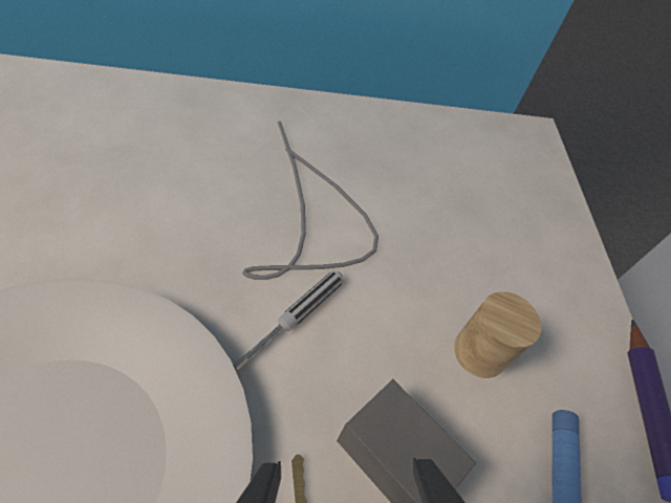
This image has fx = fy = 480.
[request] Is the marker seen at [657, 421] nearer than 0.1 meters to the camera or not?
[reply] no
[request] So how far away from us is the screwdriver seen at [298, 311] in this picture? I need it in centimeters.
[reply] approx. 34 centimeters
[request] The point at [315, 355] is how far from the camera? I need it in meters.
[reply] approx. 0.33 meters
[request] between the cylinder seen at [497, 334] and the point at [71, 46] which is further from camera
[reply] the point at [71, 46]
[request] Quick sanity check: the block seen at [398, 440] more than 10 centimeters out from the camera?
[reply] yes
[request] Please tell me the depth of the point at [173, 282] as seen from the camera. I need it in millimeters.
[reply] approx. 352 millimeters
